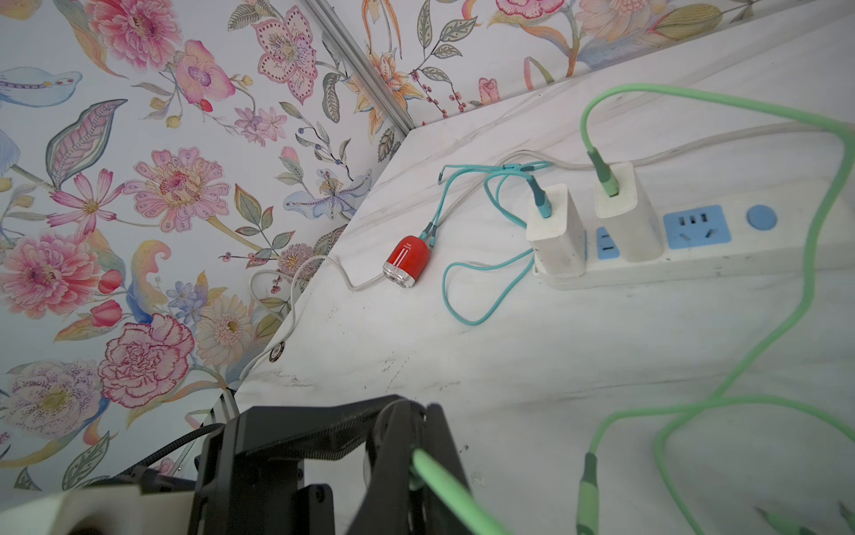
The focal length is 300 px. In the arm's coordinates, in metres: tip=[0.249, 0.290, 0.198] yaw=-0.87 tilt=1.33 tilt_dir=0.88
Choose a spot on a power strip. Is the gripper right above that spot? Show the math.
Power strip: at (758, 251)
Spot straight below the gripper: (585, 514)
Offset right in the image ≈ 0.159 m
Offset up in the image ≈ 0.113 m
Image right, in the arm's axes = (cos(yaw), sin(yaw)) = (cos(-0.87), sin(-0.87)) = (0.645, -0.764)
Image up, in the arm's axes = (-sin(yaw), cos(yaw)) = (0.764, 0.645)
Move = offset right × image right + offset up × image up = 0.159 × (0.645, -0.764) + 0.113 × (0.764, 0.645) = (0.189, -0.049) m
New position = tip + move = (0.249, 0.290) + (0.189, -0.049) = (0.438, 0.241) m
Length of the move = √(0.189² + (-0.049)²) = 0.195 m
Lined up (within 0.02 m)? 0.195 ≥ 0.02, so no
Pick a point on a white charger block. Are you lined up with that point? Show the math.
White charger block: at (628, 216)
Spot straight below the gripper: (585, 514)
Offset right in the image ≈ 0.101 m
Offset up in the image ≈ 0.134 m
Image right, in the arm's axes = (cos(yaw), sin(yaw)) = (cos(-0.87), sin(-0.87)) = (0.645, -0.764)
Image up, in the arm's axes = (-sin(yaw), cos(yaw)) = (0.764, 0.645)
Move = offset right × image right + offset up × image up = 0.101 × (0.645, -0.764) + 0.134 × (0.764, 0.645) = (0.168, 0.009) m
New position = tip + move = (0.249, 0.290) + (0.168, 0.009) = (0.417, 0.299) m
Length of the move = √(0.168² + 0.009²) = 0.168 m
Lined up (within 0.02 m)? 0.168 ≥ 0.02, so no
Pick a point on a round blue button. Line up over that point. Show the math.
Round blue button: at (761, 214)
Spot straight below the gripper: (585, 514)
Offset right in the image ≈ 0.175 m
Offset up in the image ≈ 0.135 m
Image right, in the arm's axes = (cos(yaw), sin(yaw)) = (cos(-0.87), sin(-0.87)) = (0.645, -0.764)
Image up, in the arm's axes = (-sin(yaw), cos(yaw)) = (0.764, 0.645)
Move = offset right × image right + offset up × image up = 0.175 × (0.645, -0.764) + 0.135 × (0.764, 0.645) = (0.216, -0.047) m
New position = tip + move = (0.249, 0.290) + (0.216, -0.047) = (0.465, 0.243) m
Length of the move = √(0.216² + (-0.047)²) = 0.221 m
Lined up before moving (within 0.02 m)? 0.221 ≥ 0.02, so no
